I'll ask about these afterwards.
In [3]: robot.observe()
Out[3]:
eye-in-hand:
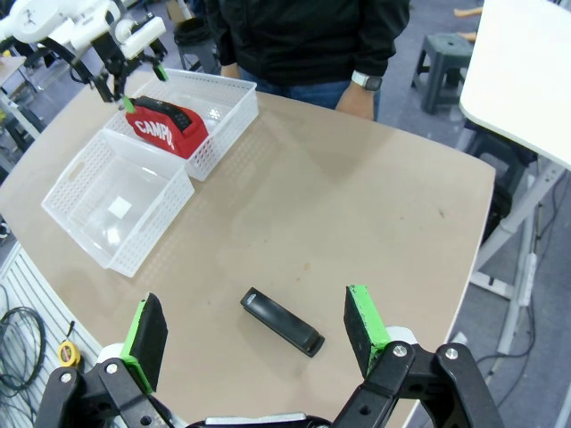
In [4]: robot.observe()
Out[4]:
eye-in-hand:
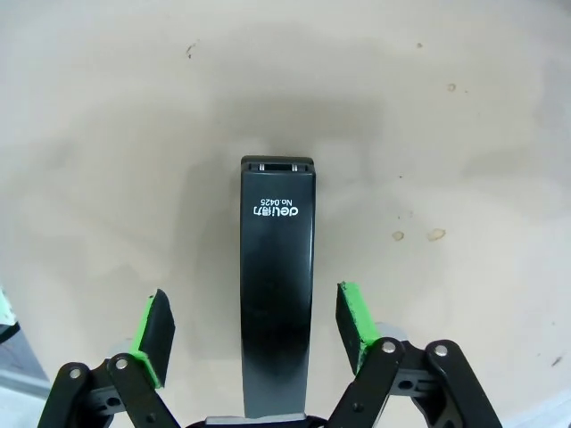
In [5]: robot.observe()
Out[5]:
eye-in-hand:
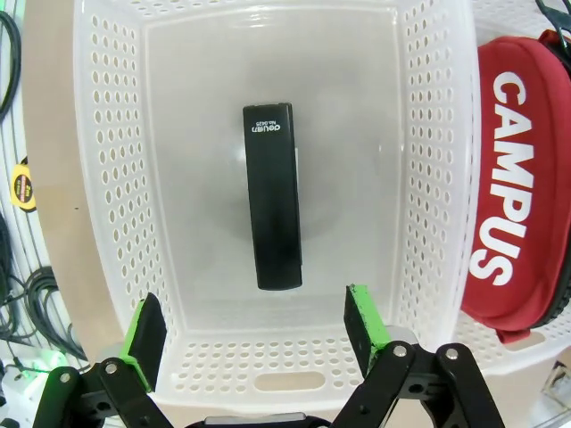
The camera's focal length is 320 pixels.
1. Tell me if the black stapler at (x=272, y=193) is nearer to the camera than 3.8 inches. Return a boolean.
False
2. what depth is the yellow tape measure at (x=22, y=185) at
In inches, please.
12.9 inches.
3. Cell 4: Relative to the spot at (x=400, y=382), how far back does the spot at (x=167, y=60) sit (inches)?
1.2 inches.
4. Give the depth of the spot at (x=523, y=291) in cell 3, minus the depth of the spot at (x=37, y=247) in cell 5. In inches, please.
29.4 inches.
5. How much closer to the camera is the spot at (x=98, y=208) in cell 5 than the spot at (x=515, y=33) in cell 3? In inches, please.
21.2 inches.
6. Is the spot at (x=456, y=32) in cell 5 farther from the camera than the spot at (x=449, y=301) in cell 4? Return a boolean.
False
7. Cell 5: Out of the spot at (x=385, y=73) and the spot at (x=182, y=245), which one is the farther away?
The spot at (x=182, y=245).
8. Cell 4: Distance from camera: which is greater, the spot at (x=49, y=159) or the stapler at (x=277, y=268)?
The spot at (x=49, y=159).
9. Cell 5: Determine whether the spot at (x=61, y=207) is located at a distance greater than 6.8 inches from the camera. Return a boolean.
True
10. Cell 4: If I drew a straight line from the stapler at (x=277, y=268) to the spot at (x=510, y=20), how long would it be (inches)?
7.2 inches.
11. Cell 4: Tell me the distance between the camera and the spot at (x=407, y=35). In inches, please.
5.0 inches.
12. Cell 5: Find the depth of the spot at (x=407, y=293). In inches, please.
9.3 inches.
